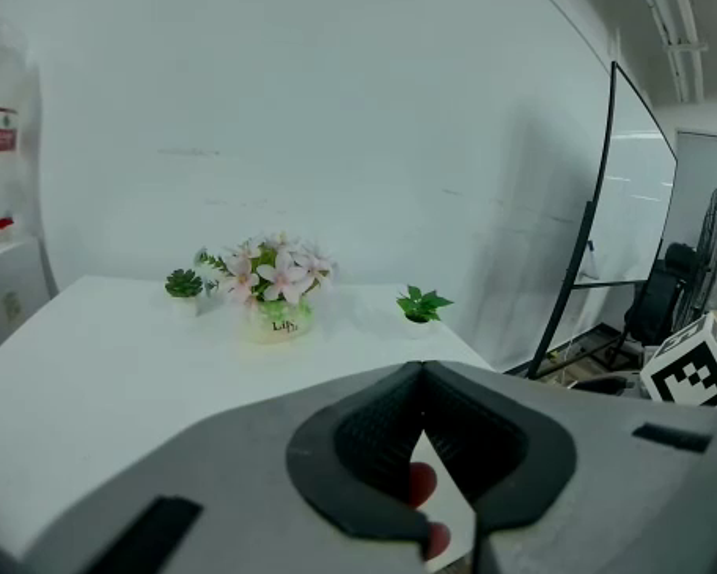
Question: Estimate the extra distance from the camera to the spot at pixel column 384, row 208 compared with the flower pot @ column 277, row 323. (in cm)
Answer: 25.5 centimeters

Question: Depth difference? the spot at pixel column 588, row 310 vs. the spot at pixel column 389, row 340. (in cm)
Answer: 113.2 centimeters

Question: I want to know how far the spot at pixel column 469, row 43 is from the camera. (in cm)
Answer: 47.8 centimeters

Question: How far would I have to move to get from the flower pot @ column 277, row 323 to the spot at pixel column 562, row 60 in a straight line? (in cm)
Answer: 156.0 centimeters

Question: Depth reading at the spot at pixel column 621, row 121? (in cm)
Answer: 40.5 centimeters

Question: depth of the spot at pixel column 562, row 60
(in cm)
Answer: 53.9 centimeters

